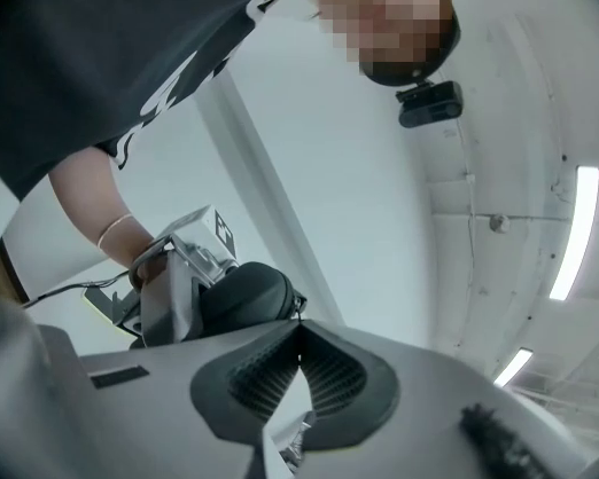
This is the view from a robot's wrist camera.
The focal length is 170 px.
Pixel <414, 188> is at a depth of 134.3 cm.
The depth offset of pixel <368, 238> relative to pixel <306, 162> is 28.5 cm.
Seen from the camera, pixel <262, 189> lies at a depth of 81.5 cm.
The depth of pixel <424, 265> is 160.3 cm.
The range from the camera to pixel <201, 94> is 59.0 cm.
The range from the camera to pixel <427, 228> is 156.0 cm.
Pixel <201, 94> and pixel <306, 162> are 60.4 cm apart.
